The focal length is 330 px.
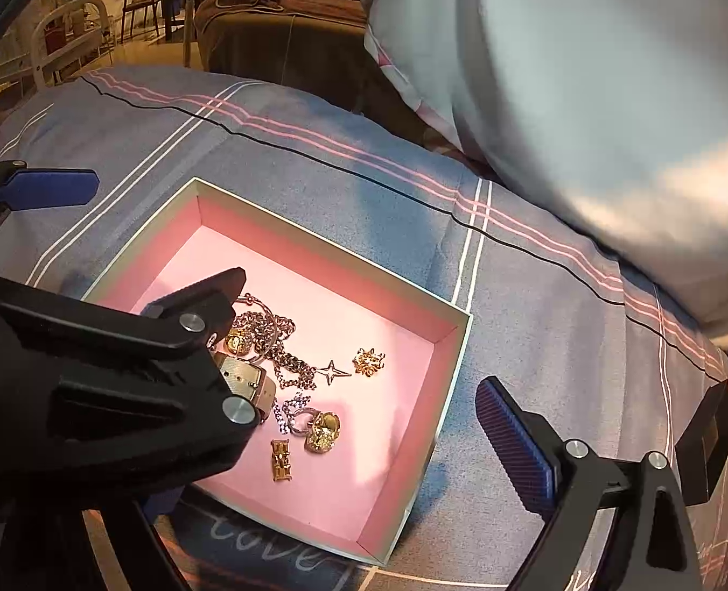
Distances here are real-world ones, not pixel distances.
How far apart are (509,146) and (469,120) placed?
3.13 inches

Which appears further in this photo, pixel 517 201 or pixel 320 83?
pixel 320 83

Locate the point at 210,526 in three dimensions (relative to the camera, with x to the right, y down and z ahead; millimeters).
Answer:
(-83, 131, 136)

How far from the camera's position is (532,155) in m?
0.32

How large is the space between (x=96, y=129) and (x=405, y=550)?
1.641ft

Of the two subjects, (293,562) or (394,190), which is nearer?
(293,562)

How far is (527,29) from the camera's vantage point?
227 millimetres

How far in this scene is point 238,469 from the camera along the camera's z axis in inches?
6.30

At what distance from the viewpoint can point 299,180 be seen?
27.4 centimetres

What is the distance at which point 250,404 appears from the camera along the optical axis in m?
0.07

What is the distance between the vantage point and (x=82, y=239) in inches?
7.73

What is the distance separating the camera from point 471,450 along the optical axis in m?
0.20

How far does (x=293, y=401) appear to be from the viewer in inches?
7.44

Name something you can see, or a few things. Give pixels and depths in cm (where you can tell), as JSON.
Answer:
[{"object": "cream strap", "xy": [245, 380], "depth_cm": 13.5}, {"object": "gold ring", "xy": [323, 431]}, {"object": "gold bar charm", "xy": [281, 461], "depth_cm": 16.8}, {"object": "gold flower charm", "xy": [369, 361], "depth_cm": 21.3}, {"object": "pink-lined box", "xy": [447, 369], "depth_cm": 18.5}, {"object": "small black box", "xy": [706, 439]}]

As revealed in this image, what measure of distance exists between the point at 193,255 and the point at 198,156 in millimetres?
122

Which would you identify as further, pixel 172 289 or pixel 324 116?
pixel 324 116

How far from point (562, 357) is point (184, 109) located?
45.9 cm

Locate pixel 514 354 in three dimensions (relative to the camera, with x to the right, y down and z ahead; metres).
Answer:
(0.121, 0.047, 0.243)
